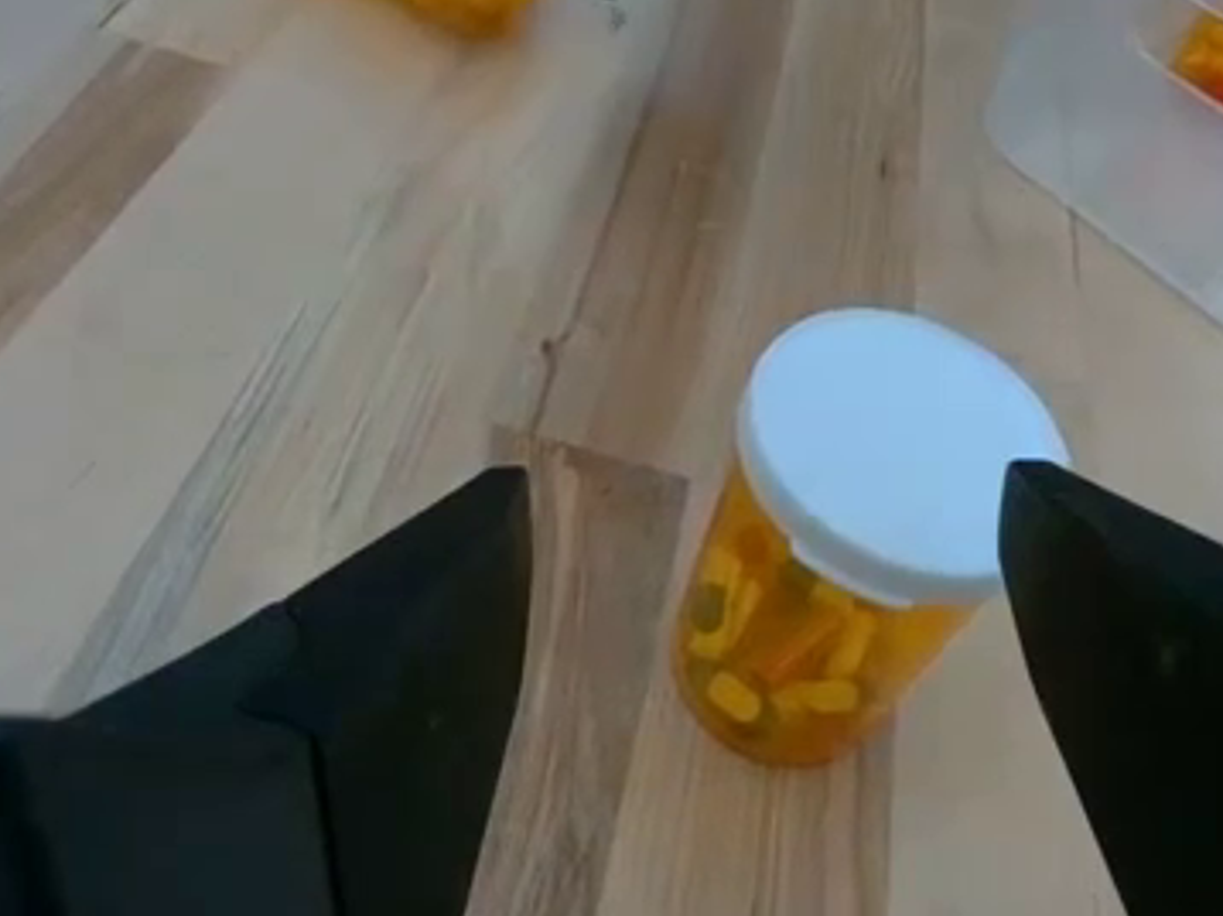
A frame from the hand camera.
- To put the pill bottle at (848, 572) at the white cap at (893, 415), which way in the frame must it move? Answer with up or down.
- up
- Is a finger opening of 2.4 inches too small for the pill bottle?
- no
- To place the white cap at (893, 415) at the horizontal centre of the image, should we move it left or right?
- left
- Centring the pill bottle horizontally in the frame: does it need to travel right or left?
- left
